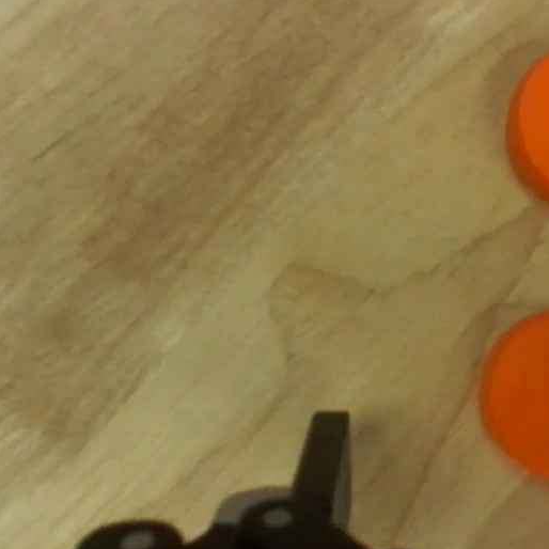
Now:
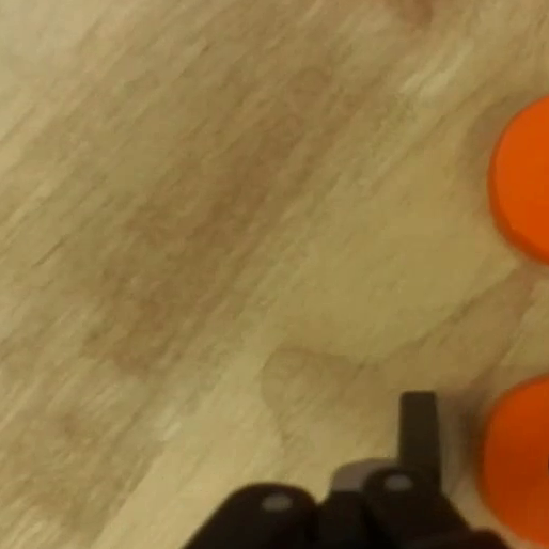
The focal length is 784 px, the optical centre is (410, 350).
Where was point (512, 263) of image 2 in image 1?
[524, 202]
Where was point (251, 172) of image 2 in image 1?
[272, 87]
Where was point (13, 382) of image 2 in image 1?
[0, 280]
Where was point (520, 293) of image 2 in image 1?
[530, 231]
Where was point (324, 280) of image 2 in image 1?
[339, 202]
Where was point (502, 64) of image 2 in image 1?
[526, 12]
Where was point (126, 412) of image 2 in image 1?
[123, 320]
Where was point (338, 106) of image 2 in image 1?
[364, 32]
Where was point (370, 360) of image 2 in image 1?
[380, 285]
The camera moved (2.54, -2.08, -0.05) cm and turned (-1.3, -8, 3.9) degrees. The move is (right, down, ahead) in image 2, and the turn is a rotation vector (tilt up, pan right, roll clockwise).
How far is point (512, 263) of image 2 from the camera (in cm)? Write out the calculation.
Match in image 1: (524, 202)
Lens distortion: small
Corrected for the turn = (524, 202) rotated by (1.3, 8, -3.9) degrees = (628, 167)
Disparity in x = 628 - 512 = 116 px
Pixels from centre = 628 - 410 = 218 px
Depth = (focal length · move right - pixels from centre · move ahead) / disparity = (784 · 2.54 - 218 · (-0.05)) / 116 = (1991.36 - (-10.9)) / 116 = 2002.26 / 116 = 17.3 cm
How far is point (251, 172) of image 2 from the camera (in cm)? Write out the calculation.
Match in image 1: (272, 87)
Lens distortion: small
Corrected for the turn = (272, 87) rotated by (1.3, 8, -3.9) degrees = (364, 78)
Disparity in x = 364 - 251 = 113 px
Pixels from centre = 364 - 410 = -46 px
Depth = (focal length · move right - pixels from centre · move ahead) / disparity = (784 · 2.54 - (-46) · (-0.05)) / 113 = (1991.36 - 2.3) / 113 = 1989.06 / 113 = 17.6 cm
